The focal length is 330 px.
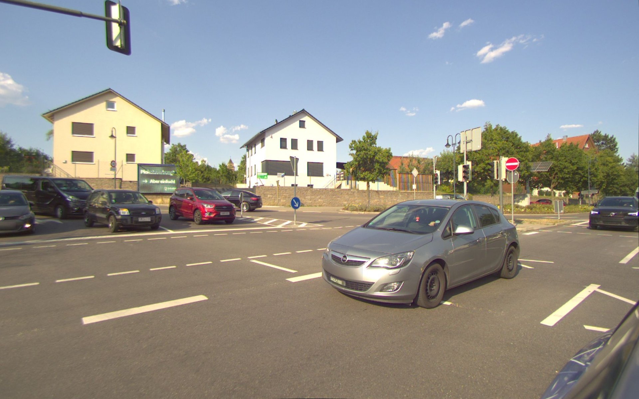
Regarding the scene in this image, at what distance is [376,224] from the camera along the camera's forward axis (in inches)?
228

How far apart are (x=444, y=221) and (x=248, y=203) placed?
21133mm

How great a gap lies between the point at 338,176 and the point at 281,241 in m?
35.7

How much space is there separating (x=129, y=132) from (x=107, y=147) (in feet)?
8.72

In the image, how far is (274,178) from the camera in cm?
4178

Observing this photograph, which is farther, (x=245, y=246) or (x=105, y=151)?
(x=105, y=151)

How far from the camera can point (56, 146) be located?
32.7 m

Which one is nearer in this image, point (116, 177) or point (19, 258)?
point (19, 258)

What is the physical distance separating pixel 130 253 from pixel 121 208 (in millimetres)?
4751

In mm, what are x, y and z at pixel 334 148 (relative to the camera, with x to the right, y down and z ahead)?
(2657, -6290, 45365)

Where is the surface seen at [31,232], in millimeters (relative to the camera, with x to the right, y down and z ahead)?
(-9852, 1233, 11475)

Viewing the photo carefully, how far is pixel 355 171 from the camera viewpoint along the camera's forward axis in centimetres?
2963

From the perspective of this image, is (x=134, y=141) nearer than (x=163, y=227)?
No

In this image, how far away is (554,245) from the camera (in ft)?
33.5

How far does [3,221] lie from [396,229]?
12.4 m

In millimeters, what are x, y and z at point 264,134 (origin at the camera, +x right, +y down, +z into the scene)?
(-6365, -7392, 41694)

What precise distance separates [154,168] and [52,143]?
10.5m

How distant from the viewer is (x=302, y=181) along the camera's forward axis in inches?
1706

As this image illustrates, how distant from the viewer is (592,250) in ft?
30.5

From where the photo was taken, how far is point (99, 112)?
3425 centimetres

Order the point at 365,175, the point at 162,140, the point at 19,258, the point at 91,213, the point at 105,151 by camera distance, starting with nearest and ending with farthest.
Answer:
the point at 19,258 → the point at 91,213 → the point at 365,175 → the point at 105,151 → the point at 162,140

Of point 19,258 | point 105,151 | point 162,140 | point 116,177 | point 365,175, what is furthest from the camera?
point 162,140

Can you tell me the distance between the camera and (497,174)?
16.9 meters
